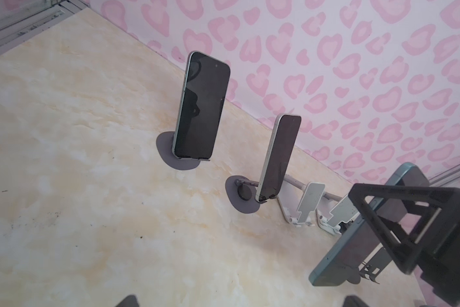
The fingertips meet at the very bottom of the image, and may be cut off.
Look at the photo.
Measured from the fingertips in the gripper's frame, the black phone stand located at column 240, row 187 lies 1 mm to the left, 124 mm down and 334 mm forward.
